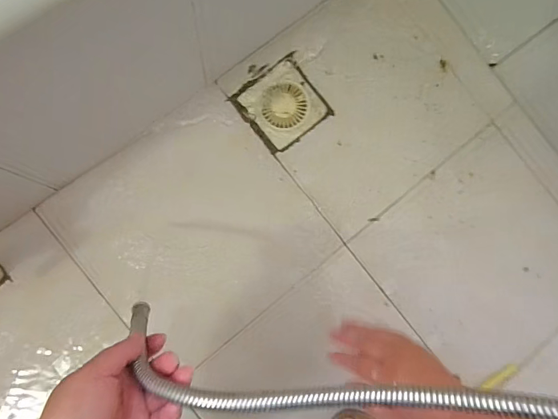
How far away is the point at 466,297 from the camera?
0.592m

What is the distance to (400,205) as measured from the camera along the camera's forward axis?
1.938 feet

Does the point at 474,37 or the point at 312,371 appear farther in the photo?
the point at 474,37

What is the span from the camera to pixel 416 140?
60.3 centimetres

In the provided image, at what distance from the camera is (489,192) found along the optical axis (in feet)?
1.993

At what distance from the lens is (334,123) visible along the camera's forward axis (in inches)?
23.59

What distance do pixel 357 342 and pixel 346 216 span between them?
8.58 inches

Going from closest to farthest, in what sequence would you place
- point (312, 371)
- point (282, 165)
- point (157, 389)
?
point (157, 389) → point (312, 371) → point (282, 165)

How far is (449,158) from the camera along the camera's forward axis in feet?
1.992

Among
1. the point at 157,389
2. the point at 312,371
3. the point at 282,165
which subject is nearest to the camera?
the point at 157,389

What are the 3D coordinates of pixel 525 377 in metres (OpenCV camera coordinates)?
(0.358, 0.244, 0.570)

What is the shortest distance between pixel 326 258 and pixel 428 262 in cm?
15.7

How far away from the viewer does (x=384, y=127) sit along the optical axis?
0.602 meters

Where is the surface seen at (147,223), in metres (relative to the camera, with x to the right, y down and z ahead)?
(-0.179, 0.019, 0.551)

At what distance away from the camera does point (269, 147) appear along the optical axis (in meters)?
0.587

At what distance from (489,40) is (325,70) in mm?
254

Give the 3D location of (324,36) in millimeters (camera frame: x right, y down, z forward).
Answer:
(68, -257, 609)

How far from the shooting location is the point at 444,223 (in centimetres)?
60.0

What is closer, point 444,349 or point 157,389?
point 157,389

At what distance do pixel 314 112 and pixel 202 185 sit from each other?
0.644 feet

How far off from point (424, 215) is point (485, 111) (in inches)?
7.59

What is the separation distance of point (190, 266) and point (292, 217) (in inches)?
6.27
